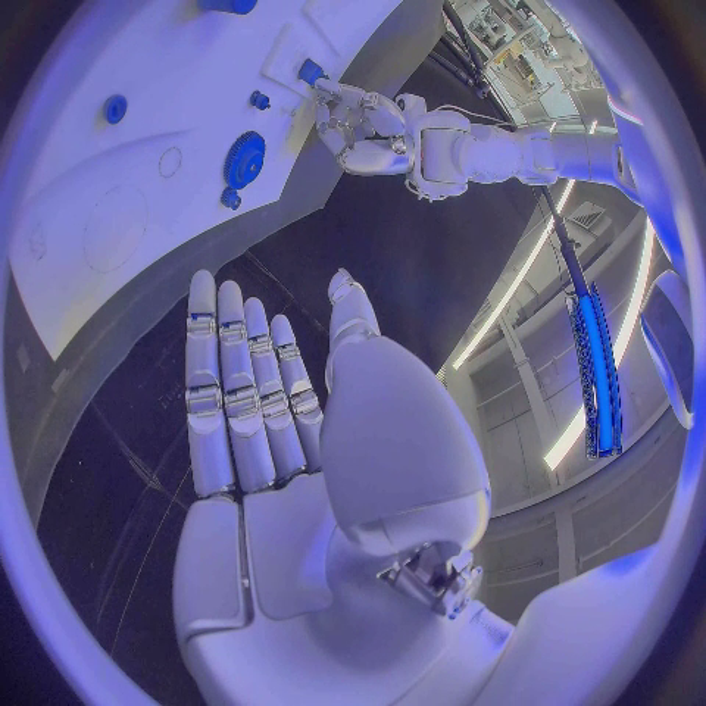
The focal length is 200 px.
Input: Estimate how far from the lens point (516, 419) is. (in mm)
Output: 1787 mm.
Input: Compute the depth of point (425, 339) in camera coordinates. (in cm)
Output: 115.3 cm.
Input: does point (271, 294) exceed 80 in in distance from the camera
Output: No.
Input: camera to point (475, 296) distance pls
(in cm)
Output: 99.0 cm.
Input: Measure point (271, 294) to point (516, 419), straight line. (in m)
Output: 2.681 m.
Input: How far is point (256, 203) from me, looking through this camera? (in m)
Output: 0.291 m.
